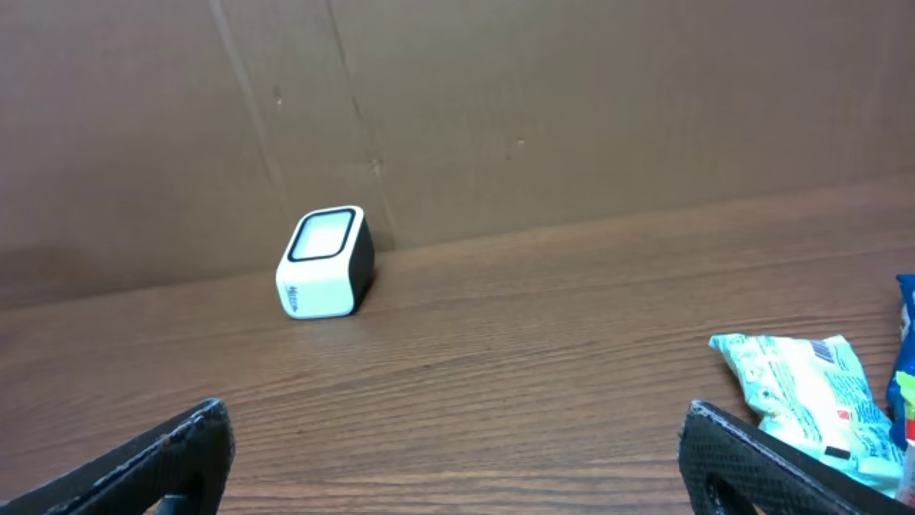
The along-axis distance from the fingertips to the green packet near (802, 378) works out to 14 centimetres.
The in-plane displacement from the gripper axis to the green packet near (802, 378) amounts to 20 centimetres right and 10 centimetres down.
